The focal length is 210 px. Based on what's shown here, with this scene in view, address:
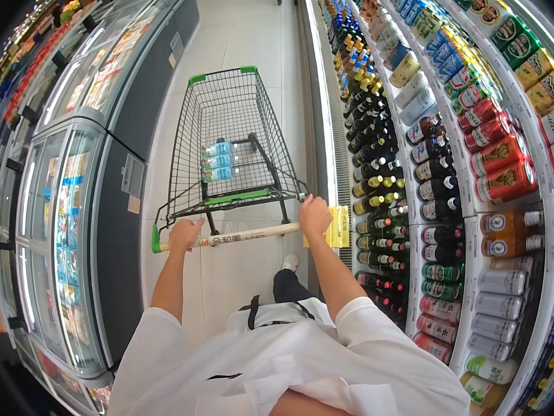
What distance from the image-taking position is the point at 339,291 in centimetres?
36.6

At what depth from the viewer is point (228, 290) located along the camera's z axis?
1440 mm

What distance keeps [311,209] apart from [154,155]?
5.171 feet

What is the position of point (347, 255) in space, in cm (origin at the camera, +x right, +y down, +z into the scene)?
(37.1, 25.0, 107.1)

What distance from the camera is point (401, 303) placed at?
828 mm

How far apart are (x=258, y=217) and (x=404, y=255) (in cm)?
97.0

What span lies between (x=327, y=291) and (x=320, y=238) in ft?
0.485

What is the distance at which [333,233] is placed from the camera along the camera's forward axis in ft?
3.541

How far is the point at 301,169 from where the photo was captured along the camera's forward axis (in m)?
1.642

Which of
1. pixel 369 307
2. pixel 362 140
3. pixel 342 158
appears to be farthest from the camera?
pixel 342 158

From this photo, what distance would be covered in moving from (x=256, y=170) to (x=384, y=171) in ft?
2.217

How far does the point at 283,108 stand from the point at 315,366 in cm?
179.1

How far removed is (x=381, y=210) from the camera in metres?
1.000

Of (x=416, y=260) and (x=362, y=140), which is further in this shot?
(x=362, y=140)

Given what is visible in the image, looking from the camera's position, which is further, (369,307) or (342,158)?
(342,158)

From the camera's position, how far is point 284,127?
64.93 inches

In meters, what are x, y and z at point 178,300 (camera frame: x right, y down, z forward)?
(-0.216, 0.201, 0.398)

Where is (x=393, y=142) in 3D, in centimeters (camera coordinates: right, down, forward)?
(59.5, -33.7, 94.2)

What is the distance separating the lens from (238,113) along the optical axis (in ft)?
3.773

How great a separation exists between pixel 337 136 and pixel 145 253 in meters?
1.571

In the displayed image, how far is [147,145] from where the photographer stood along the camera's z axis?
1.501 meters

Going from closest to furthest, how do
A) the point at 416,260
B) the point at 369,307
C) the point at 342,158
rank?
the point at 369,307, the point at 416,260, the point at 342,158
